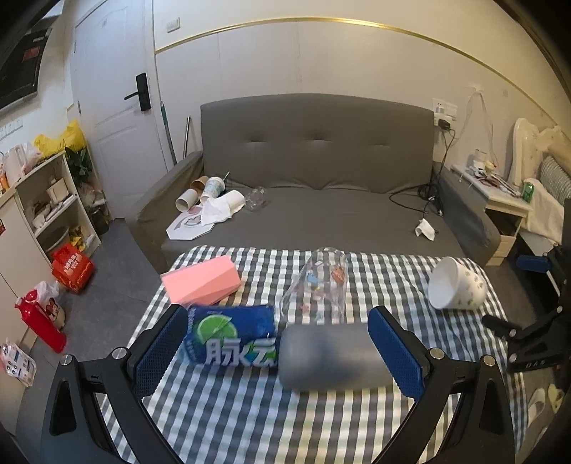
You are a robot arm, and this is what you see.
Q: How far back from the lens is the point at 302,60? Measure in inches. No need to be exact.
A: Its depth is about 30 inches.
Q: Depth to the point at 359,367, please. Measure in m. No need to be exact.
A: The depth is 0.16 metres.
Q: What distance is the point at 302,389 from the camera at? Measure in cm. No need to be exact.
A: About 17 centimetres from the camera.
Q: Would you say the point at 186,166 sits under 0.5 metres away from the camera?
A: no
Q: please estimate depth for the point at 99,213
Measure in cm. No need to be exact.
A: Its depth is about 141 centimetres.
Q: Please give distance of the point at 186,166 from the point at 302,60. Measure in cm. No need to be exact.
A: approx 77 centimetres
